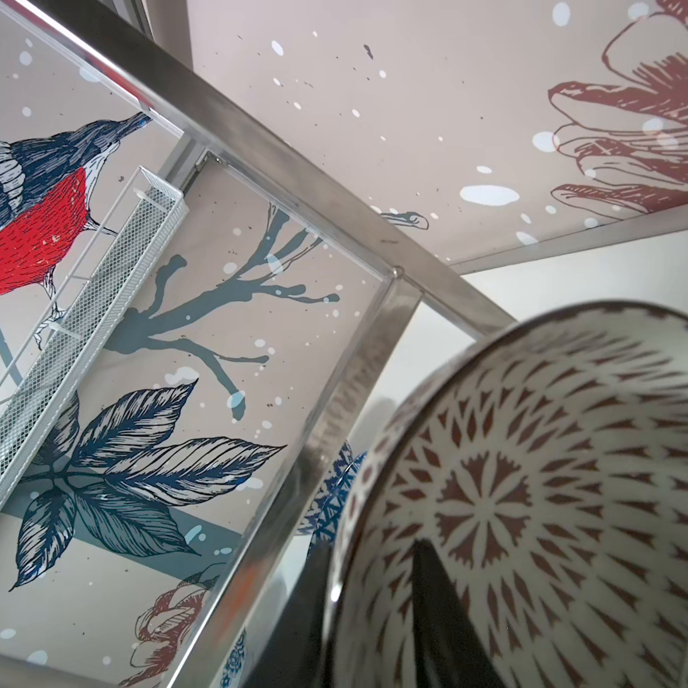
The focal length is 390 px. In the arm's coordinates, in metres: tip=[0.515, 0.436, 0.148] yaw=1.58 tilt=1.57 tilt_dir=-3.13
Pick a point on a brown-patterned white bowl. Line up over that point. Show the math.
Brown-patterned white bowl: at (587, 462)
Going straight down, the gripper lands at: (525, 644)
Gap right in the picture ≈ 0.043 m
Gap up in the picture ≈ 0.030 m
Picture right, in the arm's axes = (cos(yaw), sin(yaw)) = (cos(1.58), sin(1.58)) = (-0.009, 1.000)
Picture up, in the arm's axes = (-sin(yaw), cos(yaw)) = (-1.000, -0.009)
Move = gap right · picture right + gap up · picture up = 0.043 · (-0.009, 1.000) + 0.030 · (-1.000, -0.009) = (-0.030, 0.043) m
New position = tip + move = (0.515, 0.436) + (-0.030, 0.043) = (0.485, 0.479) m
Distance to move = √((-0.030)² + 0.043²) = 0.052 m
Lined up before moving (within 0.02 m)? 0.052 ≥ 0.02, so no
